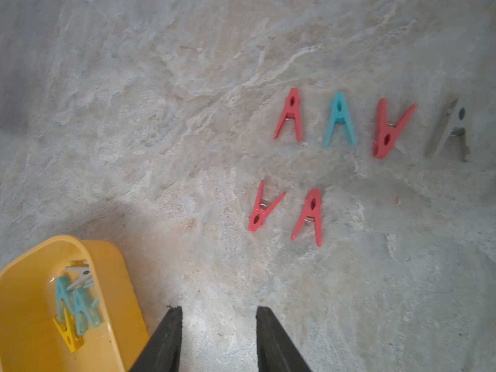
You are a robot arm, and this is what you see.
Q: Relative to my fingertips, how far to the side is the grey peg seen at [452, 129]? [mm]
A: 215 millimeters right
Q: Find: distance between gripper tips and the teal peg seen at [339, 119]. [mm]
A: 220 millimeters
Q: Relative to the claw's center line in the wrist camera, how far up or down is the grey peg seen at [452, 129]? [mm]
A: 54 millimeters up
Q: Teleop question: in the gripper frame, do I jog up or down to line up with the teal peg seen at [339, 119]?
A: Up
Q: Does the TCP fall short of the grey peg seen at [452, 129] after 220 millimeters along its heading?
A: No
